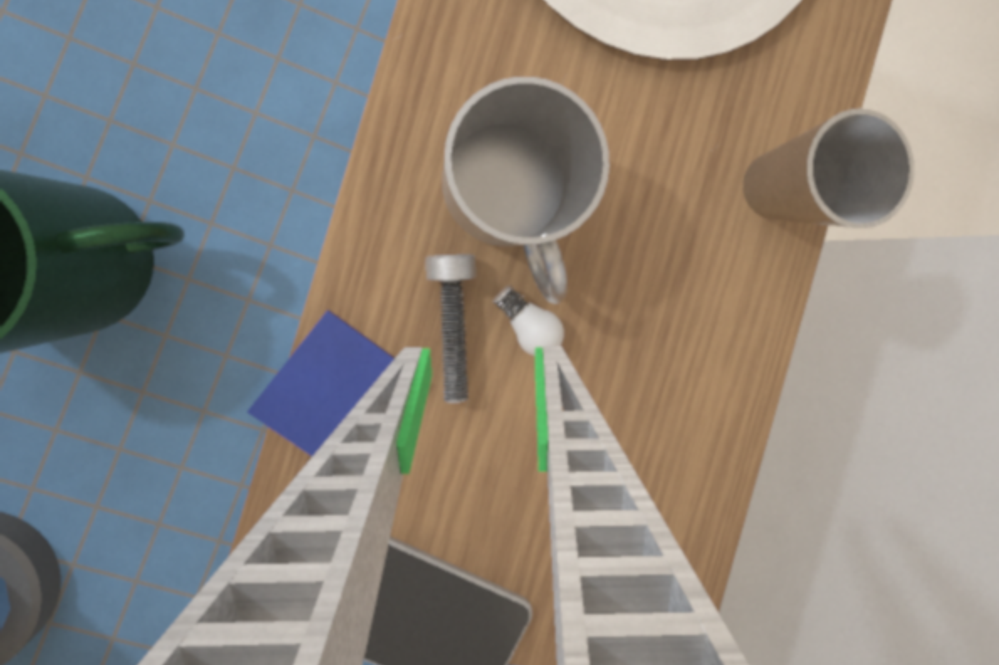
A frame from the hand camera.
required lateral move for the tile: Left
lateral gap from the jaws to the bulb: Right by 1.3 centimeters
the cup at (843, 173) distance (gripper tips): 33.3 centimeters
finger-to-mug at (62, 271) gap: 23.9 centimeters
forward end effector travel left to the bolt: 20.1 centimeters
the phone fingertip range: 31.8 centimeters
